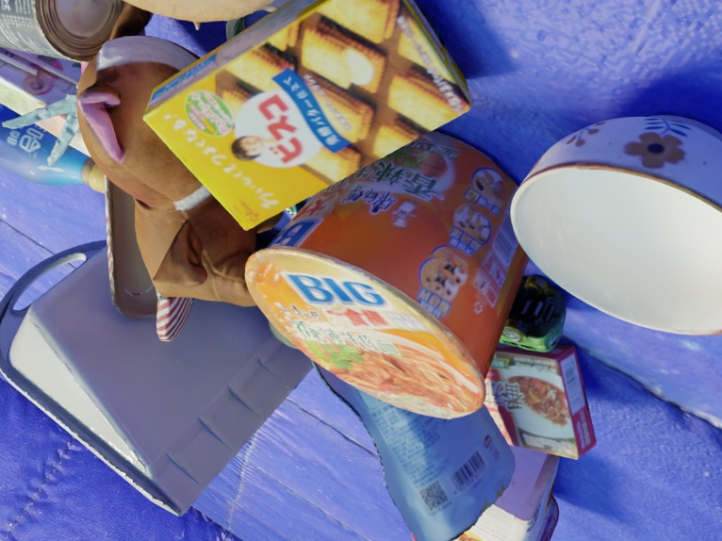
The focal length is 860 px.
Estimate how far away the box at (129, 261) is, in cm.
67.1
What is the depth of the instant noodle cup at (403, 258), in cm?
50.1
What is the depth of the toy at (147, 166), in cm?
53.1
